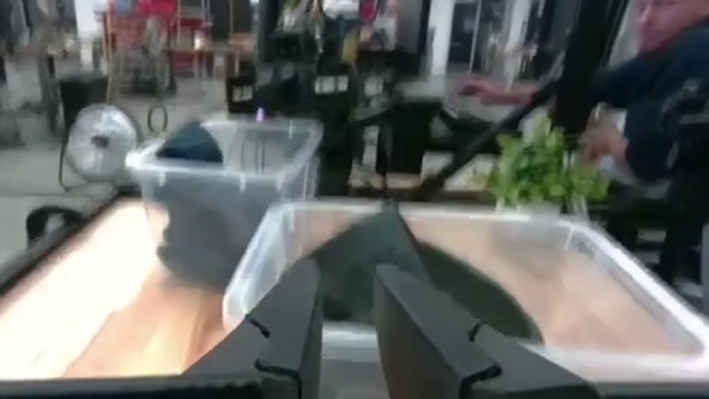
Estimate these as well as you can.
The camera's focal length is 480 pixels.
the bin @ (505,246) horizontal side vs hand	right
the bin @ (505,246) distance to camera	39.6 cm
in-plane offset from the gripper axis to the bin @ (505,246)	right 15.3 cm; down 11.5 cm
